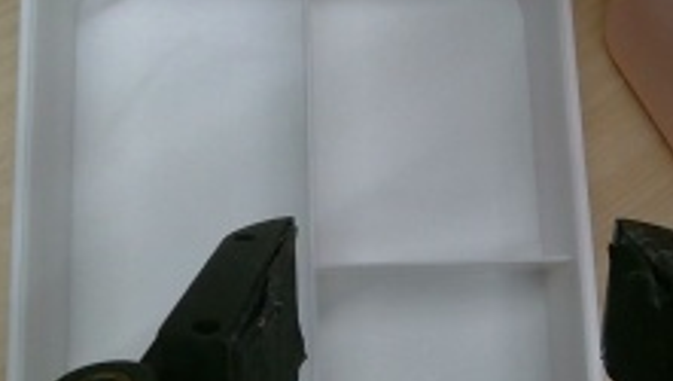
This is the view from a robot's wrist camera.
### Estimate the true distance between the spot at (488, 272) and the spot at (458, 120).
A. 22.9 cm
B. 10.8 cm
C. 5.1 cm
C. 5.1 cm

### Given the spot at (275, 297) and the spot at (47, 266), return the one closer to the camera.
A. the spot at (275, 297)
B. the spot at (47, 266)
A. the spot at (275, 297)

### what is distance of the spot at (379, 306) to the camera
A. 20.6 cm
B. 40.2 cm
A. 20.6 cm

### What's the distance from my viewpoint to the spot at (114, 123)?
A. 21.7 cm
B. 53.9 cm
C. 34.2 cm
A. 21.7 cm

